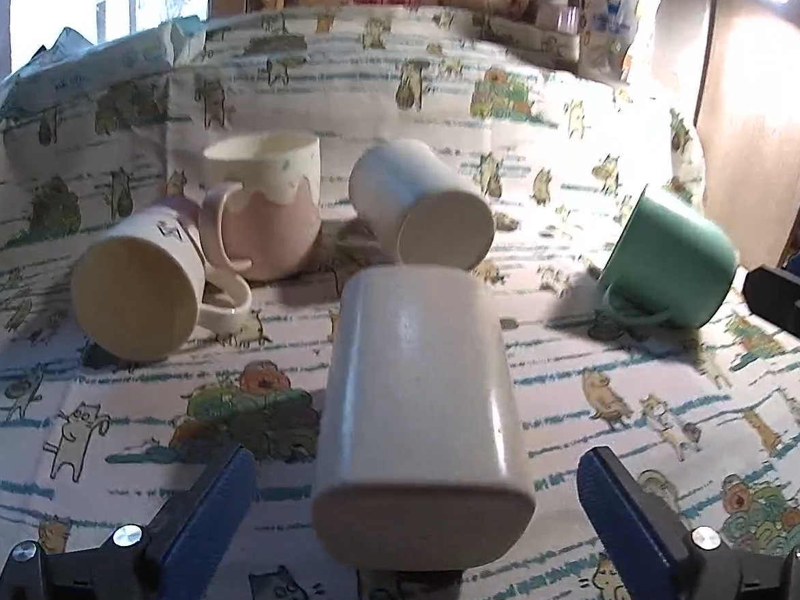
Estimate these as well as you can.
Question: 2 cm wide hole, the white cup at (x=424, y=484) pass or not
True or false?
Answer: False.

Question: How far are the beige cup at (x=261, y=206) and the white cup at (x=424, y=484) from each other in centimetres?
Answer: 20.8 cm.

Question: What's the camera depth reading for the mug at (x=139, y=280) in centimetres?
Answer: 18.4 cm.

